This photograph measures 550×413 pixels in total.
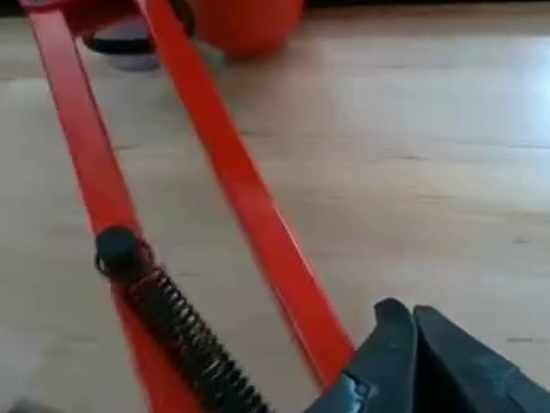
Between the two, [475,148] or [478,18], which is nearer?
[475,148]

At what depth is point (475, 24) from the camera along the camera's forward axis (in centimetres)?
27.0

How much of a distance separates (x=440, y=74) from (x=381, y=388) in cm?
21.9

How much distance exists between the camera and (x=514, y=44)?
25.2 cm

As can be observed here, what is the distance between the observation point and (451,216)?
7.82 inches

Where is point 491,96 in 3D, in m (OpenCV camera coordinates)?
(0.102, -0.052, 0.233)

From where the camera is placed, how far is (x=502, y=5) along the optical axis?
27.4 cm

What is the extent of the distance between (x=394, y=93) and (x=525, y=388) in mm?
208

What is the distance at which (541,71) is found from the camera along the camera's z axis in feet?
0.769

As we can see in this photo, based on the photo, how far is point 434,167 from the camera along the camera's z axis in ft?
0.713

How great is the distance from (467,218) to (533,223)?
0.025 m

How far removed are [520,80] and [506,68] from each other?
0.040ft

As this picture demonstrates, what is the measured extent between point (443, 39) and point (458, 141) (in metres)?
0.077

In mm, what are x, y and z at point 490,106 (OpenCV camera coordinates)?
(100, -47, 230)

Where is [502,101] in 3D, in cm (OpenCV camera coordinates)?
(10.6, -4.9, 22.9)

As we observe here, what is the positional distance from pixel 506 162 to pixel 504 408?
0.560 ft

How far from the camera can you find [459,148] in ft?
0.720

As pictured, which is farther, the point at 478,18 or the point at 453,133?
the point at 478,18

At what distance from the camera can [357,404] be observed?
62mm

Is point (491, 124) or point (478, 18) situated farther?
point (478, 18)

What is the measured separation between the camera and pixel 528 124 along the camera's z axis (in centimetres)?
21.7
